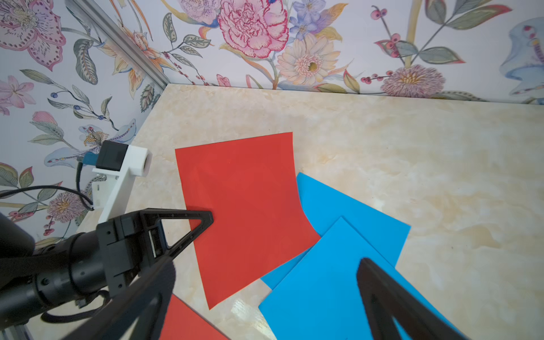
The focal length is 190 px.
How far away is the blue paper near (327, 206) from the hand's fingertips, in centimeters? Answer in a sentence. The distance from the fingertips to the blue paper near (327, 206) is 26.2 centimeters.
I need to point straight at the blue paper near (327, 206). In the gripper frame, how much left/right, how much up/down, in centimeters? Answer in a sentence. The in-plane displacement from the gripper axis to the blue paper near (327, 206) amounts to 10.5 centimeters to the right and 12.1 centimeters down.
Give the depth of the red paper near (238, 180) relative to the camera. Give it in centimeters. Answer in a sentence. The distance between the camera and the red paper near (238, 180) comes out to 25.9 centimeters.
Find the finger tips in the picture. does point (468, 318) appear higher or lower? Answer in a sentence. Point (468, 318) is lower in the picture.
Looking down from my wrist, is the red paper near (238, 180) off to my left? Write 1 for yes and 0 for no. 1
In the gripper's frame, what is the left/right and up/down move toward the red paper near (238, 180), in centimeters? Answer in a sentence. The in-plane displacement from the gripper axis to the red paper near (238, 180) amounts to 4.0 centimeters to the left and 4.5 centimeters down.
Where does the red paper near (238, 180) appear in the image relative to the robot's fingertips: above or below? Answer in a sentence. In the image, the red paper near (238, 180) is above the robot's fingertips.
